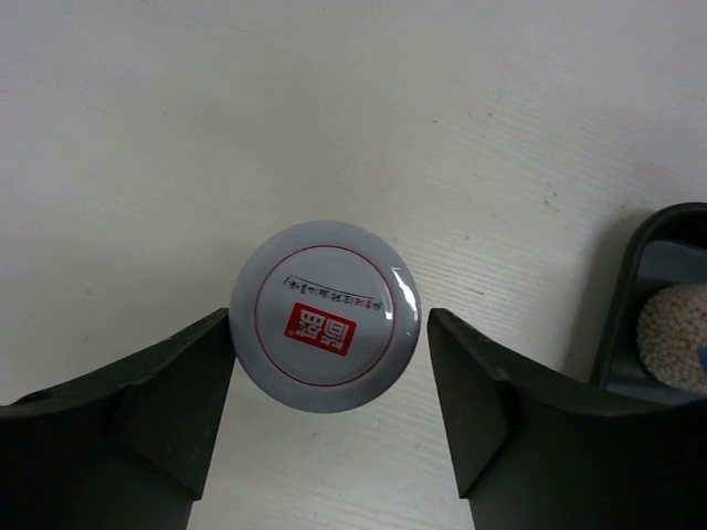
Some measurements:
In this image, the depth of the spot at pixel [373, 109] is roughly 240 mm.
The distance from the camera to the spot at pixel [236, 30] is 240 mm.
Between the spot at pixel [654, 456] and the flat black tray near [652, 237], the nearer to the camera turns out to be the spot at pixel [654, 456].
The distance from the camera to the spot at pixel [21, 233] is 228 mm.
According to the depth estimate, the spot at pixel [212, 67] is 237 mm from the camera.
